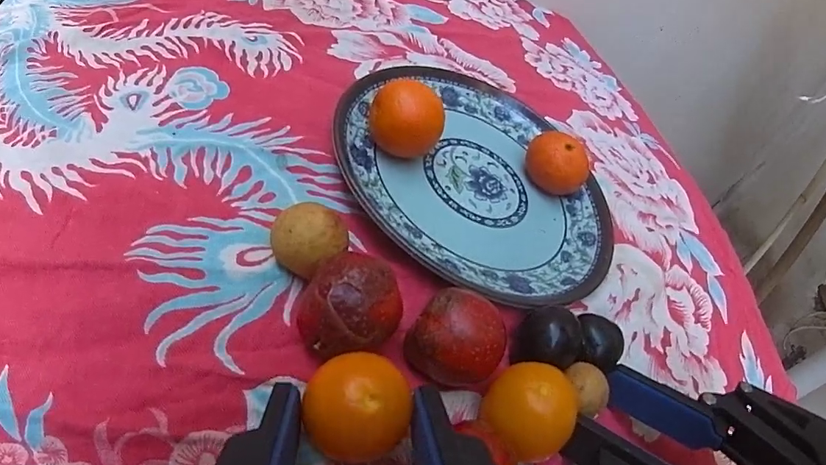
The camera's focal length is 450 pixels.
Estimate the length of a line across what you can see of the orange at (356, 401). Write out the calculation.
True span: about 3.1 cm
Edges: (356, 352), (356, 462)
Apparent span = 462 - 352 = 110 px
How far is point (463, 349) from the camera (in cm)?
13.4
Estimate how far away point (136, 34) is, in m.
0.209
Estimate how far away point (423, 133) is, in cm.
18.0
